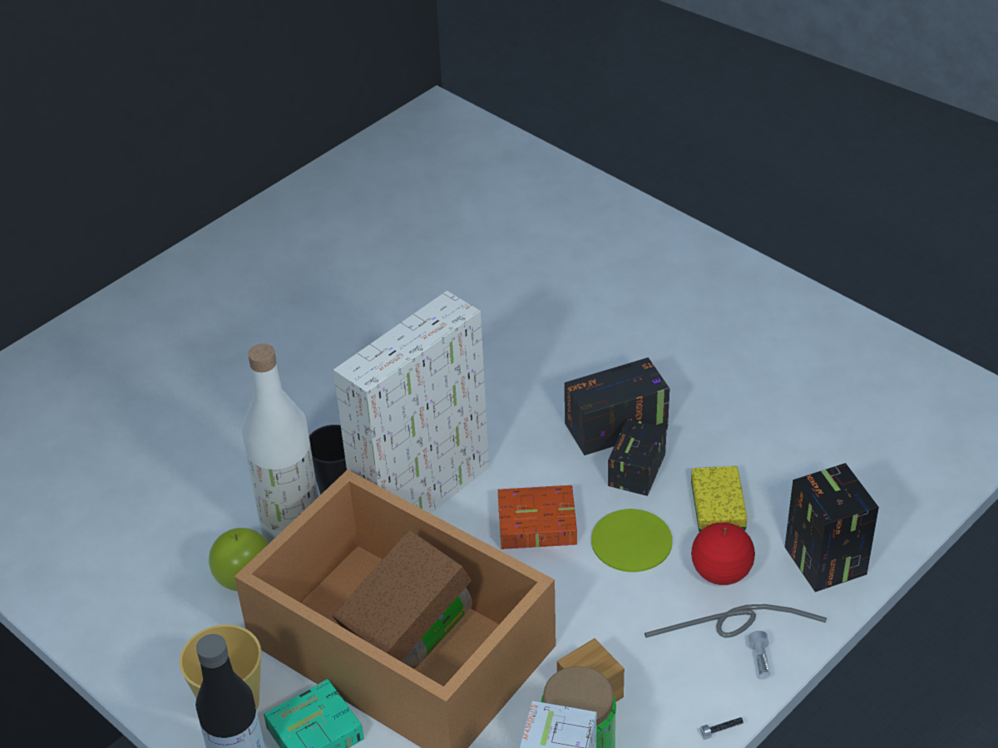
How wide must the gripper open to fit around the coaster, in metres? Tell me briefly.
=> Looks like 0.10 metres.
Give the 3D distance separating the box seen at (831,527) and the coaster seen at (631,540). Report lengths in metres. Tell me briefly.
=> Around 0.26 metres.
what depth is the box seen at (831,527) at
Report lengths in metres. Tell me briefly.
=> 1.96 metres, roughly.
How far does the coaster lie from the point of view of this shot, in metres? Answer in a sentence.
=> That's 2.10 metres.
